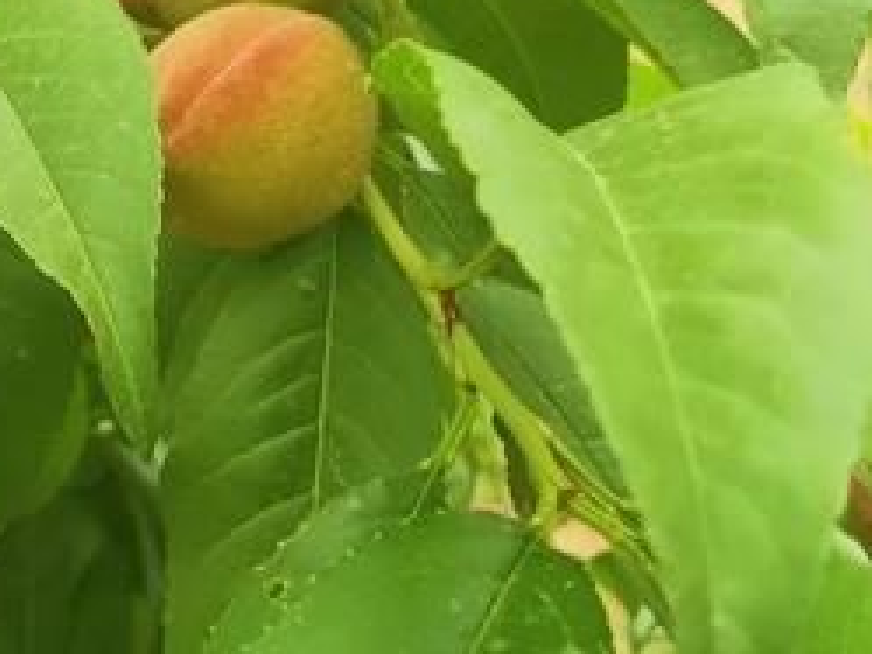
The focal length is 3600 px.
> need width of the unripe green peach located at (260, 124)
a: 0.044 m b: 0.023 m
a: 0.044 m
